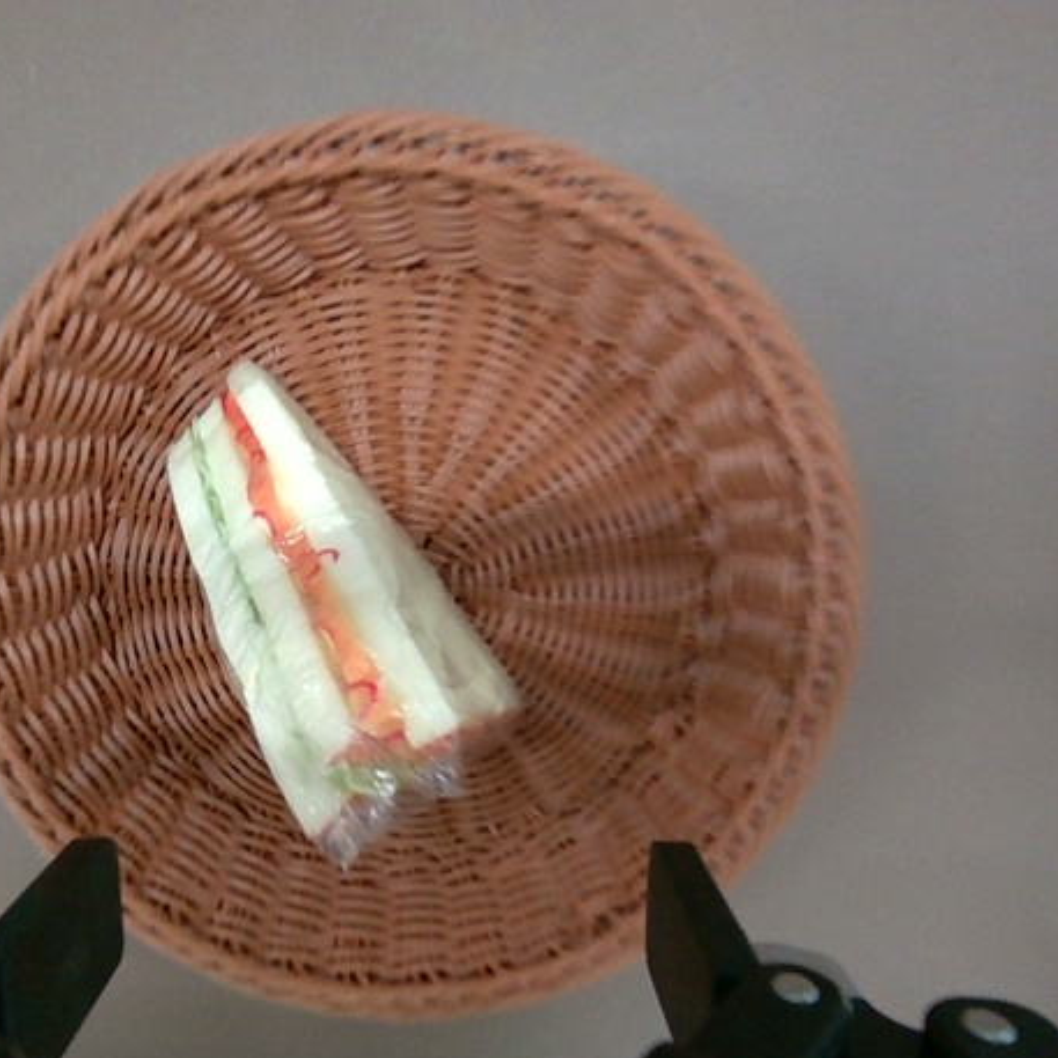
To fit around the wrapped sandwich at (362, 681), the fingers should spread 2.4 inches.
